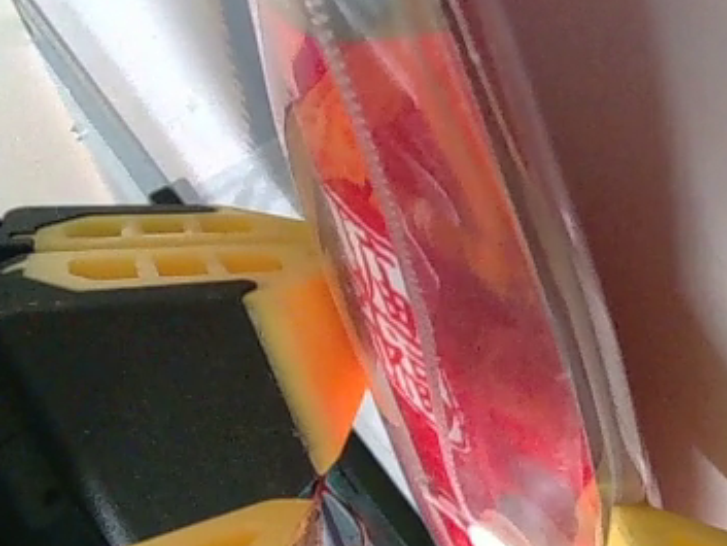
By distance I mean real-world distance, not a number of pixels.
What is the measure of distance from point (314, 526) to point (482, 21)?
0.186ft

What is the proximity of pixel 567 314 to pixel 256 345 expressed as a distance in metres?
0.062

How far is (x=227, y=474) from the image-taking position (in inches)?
5.34

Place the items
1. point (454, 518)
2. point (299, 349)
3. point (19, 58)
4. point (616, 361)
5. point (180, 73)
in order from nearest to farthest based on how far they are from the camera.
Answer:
point (616, 361) < point (454, 518) < point (299, 349) < point (180, 73) < point (19, 58)

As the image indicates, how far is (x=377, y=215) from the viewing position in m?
0.090

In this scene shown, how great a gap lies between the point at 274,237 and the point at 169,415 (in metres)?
0.040

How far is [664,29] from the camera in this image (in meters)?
0.061

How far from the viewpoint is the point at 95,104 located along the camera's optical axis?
41.8cm

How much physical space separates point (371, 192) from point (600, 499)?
0.042 m

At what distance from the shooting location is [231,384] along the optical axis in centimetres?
13.1

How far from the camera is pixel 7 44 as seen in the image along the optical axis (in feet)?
1.700

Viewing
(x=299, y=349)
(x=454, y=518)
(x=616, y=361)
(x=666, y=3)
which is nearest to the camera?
(x=666, y=3)

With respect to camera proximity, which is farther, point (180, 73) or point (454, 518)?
point (180, 73)

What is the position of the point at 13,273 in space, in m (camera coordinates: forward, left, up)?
(0.138, 0.057, 0.000)

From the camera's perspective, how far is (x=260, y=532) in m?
0.083

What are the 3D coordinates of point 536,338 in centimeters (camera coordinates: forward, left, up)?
(8.3, -1.8, -0.7)

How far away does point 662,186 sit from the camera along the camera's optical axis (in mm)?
72

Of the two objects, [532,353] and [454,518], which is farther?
[454,518]

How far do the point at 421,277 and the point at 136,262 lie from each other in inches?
2.68

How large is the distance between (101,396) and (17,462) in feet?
0.054

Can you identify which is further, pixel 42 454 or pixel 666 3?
pixel 42 454

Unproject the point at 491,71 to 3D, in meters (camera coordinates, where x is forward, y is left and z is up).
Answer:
(0.075, -0.012, 0.019)

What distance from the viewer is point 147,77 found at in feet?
0.868
